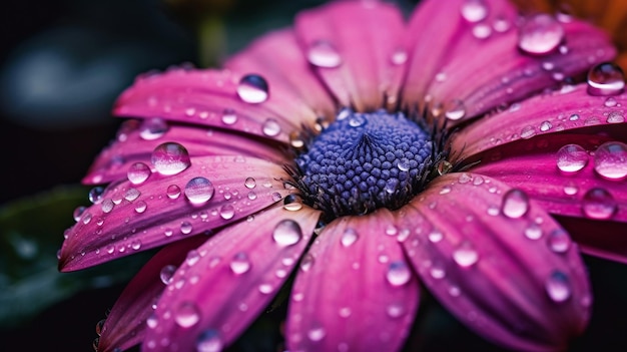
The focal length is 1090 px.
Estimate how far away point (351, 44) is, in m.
0.128
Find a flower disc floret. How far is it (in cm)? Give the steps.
Location: (365, 162)
Endpoints: (298, 186), (431, 140)
Span in pixels = sqrt((431 - 298)^2 + (186 - 140)^2) = 141 px
Actual span ≈ 1.4 cm
Depth = focal length * actual span / span in pixels = 1090 * 1.4 / 141 = 10.8 cm
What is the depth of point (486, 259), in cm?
8.8
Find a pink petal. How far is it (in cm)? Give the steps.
Location: (169, 209)
Endpoints: (61, 249), (283, 170)
Span in pixels = sqrt((283 - 61)^2 + (249 - 170)^2) = 236 px
Actual span ≈ 2.2 cm
Depth = focal length * actual span / span in pixels = 1090 * 2.2 / 236 = 10.2 cm
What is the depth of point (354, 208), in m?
0.105
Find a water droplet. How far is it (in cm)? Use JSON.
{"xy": [540, 34], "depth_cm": 11.3}
